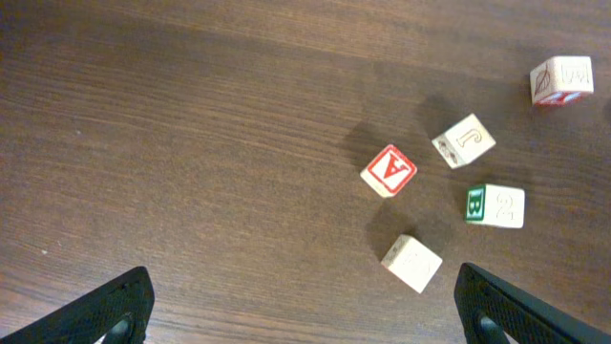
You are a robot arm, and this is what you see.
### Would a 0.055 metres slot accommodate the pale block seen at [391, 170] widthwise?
Yes

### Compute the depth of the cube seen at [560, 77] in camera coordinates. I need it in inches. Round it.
10 inches

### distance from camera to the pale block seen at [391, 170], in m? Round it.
0.24 metres

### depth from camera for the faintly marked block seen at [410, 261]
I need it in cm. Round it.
23 centimetres

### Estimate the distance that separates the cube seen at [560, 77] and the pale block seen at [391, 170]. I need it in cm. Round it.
16 centimetres

